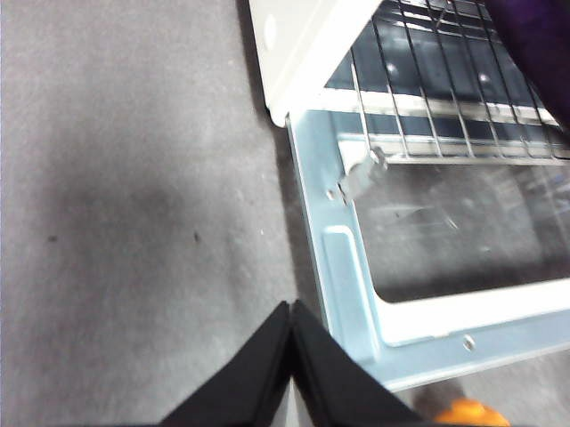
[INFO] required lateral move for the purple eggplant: Right
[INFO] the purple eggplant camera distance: 25.6 cm
